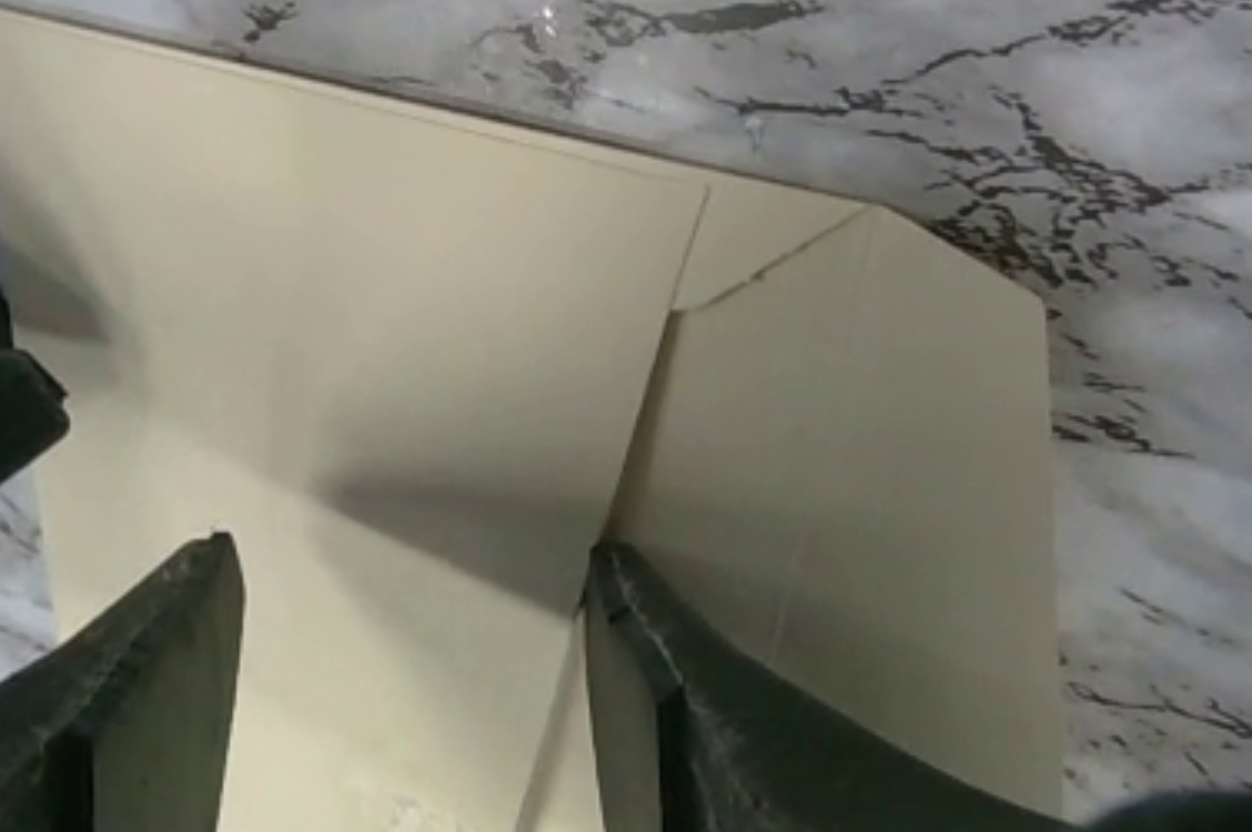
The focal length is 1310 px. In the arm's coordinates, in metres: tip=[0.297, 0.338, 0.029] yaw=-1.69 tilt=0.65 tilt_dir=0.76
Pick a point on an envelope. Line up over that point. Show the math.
Envelope: at (334, 307)
Going straight down, the gripper lands at: (464, 517)
Gap right in the picture ~ -0.017 m
Gap up in the picture ~ 0.024 m
Picture right, in the arm's axes = (cos(yaw), sin(yaw)) = (cos(-1.69), sin(-1.69)) = (-0.119, -0.993)
Picture up, in the arm's axes = (-sin(yaw), cos(yaw)) = (0.993, -0.119)
Move = gap right * picture right + gap up * picture up = -0.017 * (-0.119, -0.993) + 0.024 * (0.993, -0.119) = (0.026, 0.014) m
Goal = tip + move = (0.297, 0.338) + (0.026, 0.014) = (0.323, 0.352) m
Length of the move = sqrt(0.026**2 + 0.014**2) = 0.030 m
Lined up before the move (within 0.02 m)? 0.030 >= 0.02, so no
